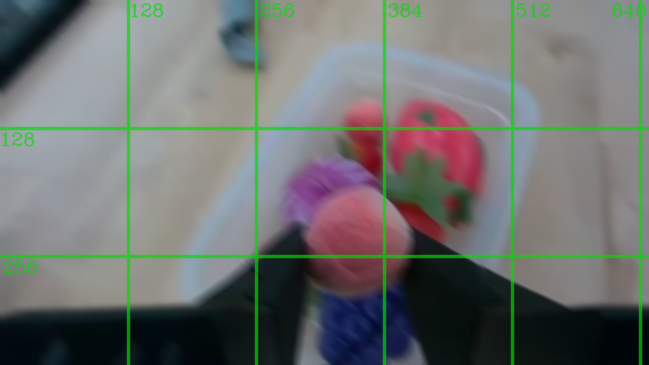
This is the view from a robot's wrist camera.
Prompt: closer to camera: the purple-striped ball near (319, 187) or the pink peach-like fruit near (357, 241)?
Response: The pink peach-like fruit is nearer.

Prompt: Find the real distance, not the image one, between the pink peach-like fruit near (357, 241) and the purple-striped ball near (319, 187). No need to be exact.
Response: Somewhere around 8 cm.

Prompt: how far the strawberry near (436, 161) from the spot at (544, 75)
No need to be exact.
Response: It comes to 15 cm.

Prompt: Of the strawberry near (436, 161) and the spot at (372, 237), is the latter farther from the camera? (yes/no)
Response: no

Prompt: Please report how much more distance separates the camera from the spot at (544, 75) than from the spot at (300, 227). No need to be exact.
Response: It's 13 cm farther away.

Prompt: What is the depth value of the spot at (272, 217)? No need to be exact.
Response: 21 cm from the camera.

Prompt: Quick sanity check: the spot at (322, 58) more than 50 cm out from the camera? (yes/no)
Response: no

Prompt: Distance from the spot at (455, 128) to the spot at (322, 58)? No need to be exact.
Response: Straight line: 15 cm.

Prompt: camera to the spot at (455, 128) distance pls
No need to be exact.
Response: It's about 17 cm away.

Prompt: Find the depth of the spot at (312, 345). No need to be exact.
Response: Roughly 17 cm from the viewpoint.

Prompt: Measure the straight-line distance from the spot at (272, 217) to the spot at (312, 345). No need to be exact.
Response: That's roughly 8 cm.

